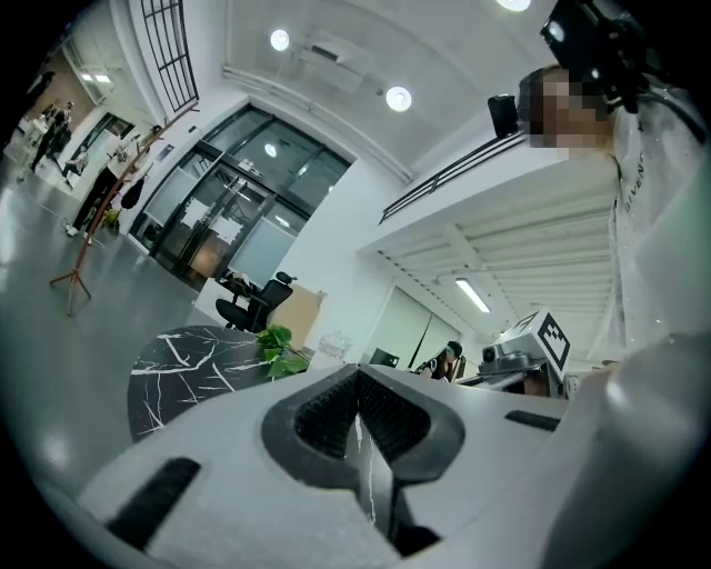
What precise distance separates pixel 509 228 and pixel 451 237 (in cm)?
72.5

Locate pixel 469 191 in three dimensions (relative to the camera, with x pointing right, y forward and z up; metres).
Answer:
(1.063, 1.287, 0.857)

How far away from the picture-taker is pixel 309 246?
123.58 inches

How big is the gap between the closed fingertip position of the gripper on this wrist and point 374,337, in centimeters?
388.3

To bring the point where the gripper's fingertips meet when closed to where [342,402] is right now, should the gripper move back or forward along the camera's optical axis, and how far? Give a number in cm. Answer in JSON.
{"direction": "back", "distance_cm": 2.6}

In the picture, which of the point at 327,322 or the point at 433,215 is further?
the point at 327,322

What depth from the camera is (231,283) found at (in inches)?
87.03

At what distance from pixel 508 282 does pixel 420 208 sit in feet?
6.75

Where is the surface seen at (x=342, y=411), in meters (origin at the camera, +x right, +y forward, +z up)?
(-0.008, 0.084, -0.075)

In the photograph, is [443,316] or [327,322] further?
[443,316]

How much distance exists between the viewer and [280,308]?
2813 millimetres

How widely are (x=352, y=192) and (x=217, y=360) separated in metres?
3.90

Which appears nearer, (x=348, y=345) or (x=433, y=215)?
(x=348, y=345)

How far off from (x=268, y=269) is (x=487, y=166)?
3690 millimetres

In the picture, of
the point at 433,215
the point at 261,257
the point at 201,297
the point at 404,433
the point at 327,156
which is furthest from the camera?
the point at 327,156

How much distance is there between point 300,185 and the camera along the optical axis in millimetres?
3356

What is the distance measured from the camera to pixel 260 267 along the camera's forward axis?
119.77 inches

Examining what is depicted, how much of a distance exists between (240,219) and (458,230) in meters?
3.85

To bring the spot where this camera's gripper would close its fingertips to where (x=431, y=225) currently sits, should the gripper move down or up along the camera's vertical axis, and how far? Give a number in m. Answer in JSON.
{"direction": "up", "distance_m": 0.746}

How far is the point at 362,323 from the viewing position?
356.3 centimetres

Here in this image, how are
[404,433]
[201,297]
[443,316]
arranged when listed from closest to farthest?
[404,433]
[201,297]
[443,316]

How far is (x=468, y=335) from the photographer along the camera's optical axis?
4966 mm

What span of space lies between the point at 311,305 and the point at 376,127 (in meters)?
4.16

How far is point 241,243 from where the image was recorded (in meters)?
2.91

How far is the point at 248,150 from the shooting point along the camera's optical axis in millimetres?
2843

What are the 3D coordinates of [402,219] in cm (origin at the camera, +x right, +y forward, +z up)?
(68.5, 233.5, 93.4)

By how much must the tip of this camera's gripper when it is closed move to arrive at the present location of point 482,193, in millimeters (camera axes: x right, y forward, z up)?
(1085, 1037, 823)
